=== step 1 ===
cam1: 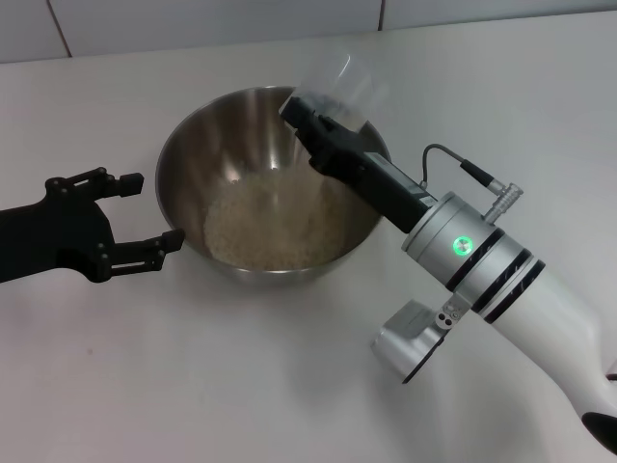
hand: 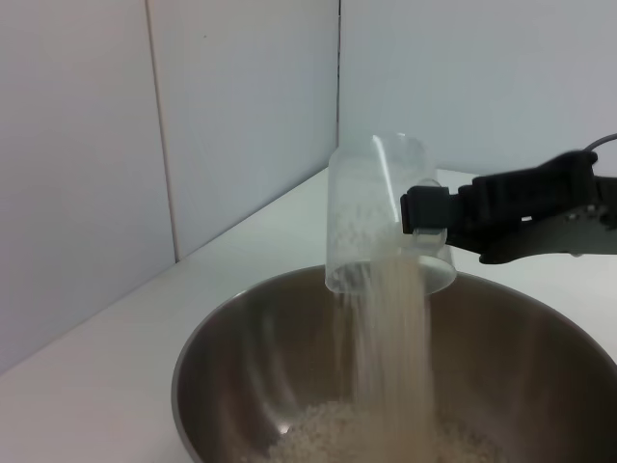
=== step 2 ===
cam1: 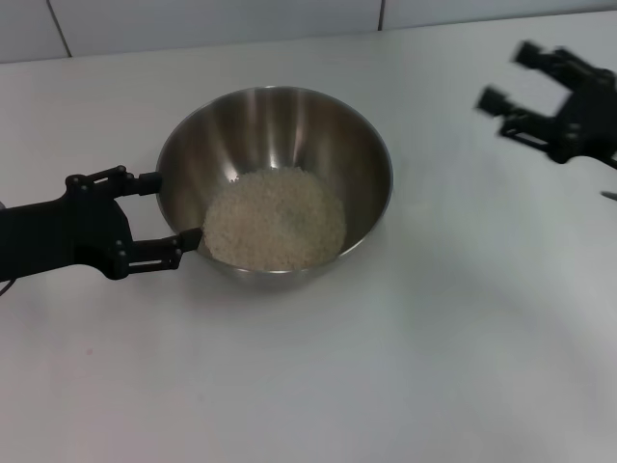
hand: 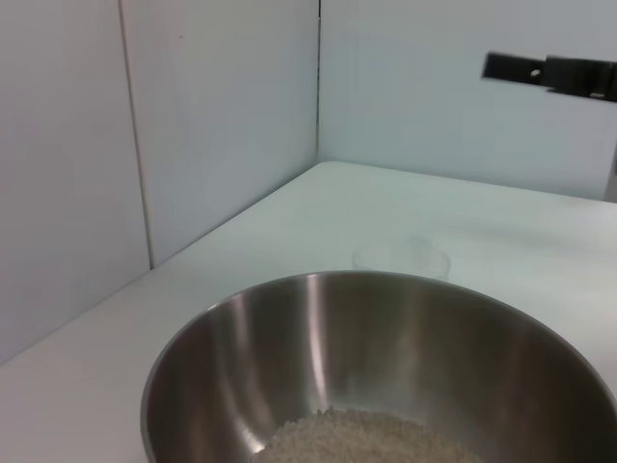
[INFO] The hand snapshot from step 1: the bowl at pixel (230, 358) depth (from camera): 35 cm
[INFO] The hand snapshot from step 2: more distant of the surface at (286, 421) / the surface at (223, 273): the surface at (223, 273)
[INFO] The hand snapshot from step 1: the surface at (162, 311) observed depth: 51 cm
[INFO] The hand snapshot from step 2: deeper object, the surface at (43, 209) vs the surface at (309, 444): the surface at (43, 209)
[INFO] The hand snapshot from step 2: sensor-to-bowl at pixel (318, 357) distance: 39 cm
